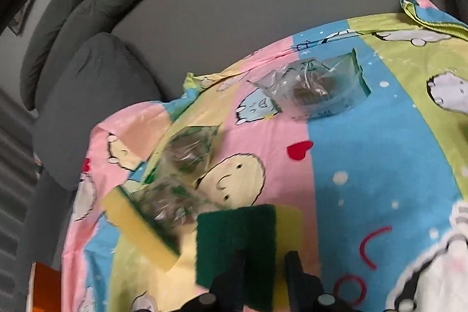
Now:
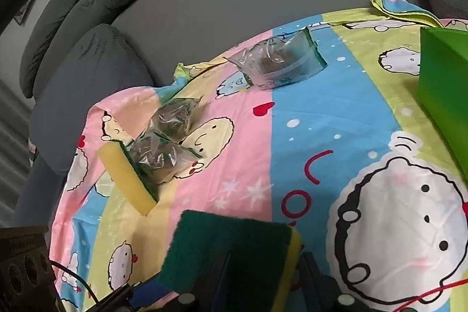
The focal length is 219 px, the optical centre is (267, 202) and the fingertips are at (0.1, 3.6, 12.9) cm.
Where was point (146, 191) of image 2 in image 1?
[165, 245]
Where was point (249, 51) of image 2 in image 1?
[281, 77]
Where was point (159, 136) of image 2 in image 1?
[176, 188]
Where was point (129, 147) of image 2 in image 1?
[141, 194]
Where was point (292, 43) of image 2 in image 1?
[337, 71]
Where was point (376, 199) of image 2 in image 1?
[434, 289]
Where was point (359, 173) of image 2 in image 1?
[418, 257]
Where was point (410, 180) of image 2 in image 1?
[467, 266]
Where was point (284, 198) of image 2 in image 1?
[337, 284]
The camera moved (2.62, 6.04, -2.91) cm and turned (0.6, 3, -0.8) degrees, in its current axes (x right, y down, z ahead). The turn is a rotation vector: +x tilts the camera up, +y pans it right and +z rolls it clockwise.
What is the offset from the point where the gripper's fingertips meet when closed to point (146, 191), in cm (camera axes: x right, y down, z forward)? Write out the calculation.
In image 1: (165, 245)
Lens distortion: too large to triangulate
Estimated depth ≈ 22.7 cm
Right of the camera ≈ -14.2 cm
Down from the camera ≈ -1.3 cm
Offset = (right, down, depth) - fingertips = (-14.2, -1.3, 22.7) - (0.1, 3.6, 12.9) = (-14.3, -4.9, 9.8) cm
Between the fingers? no
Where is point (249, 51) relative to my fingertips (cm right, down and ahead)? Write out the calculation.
In image 1: (281, 77)
Lens distortion: too large to triangulate
Estimated depth ≈ 20.8 cm
Right of the camera ≈ -2.2 cm
Down from the camera ≈ -17.4 cm
Offset = (right, down, depth) - fingertips = (-2.2, -17.4, 20.8) - (0.1, 3.6, 12.9) = (-2.3, -21.0, 7.9) cm
Between the fingers? no
